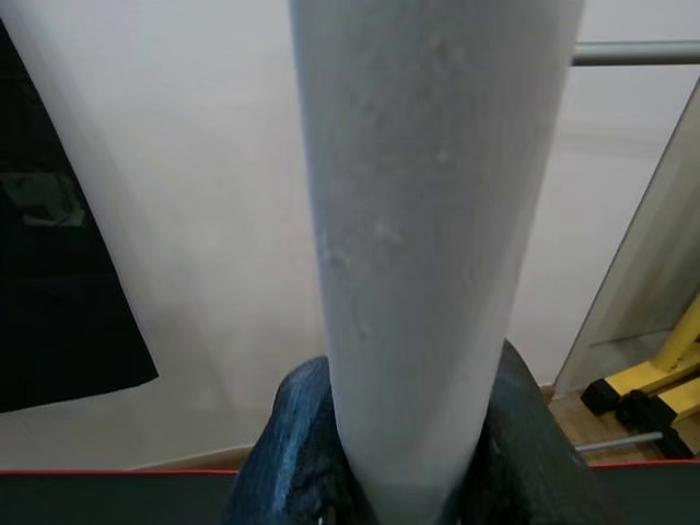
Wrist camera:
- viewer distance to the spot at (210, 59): 41.9 cm
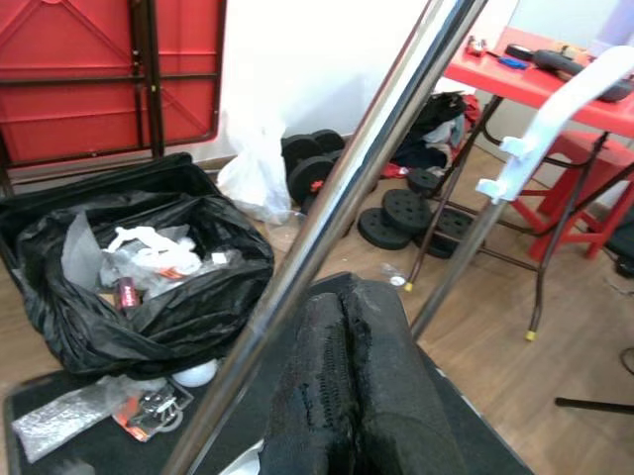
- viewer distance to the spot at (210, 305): 87.4 cm
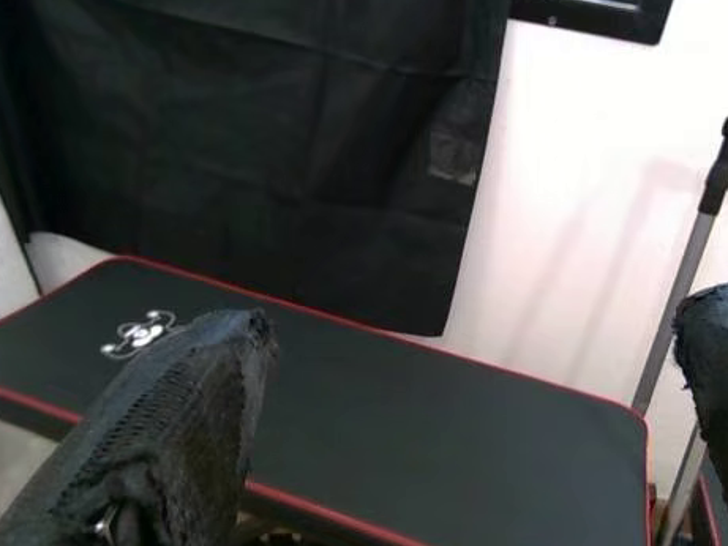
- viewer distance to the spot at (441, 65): 77.2 cm
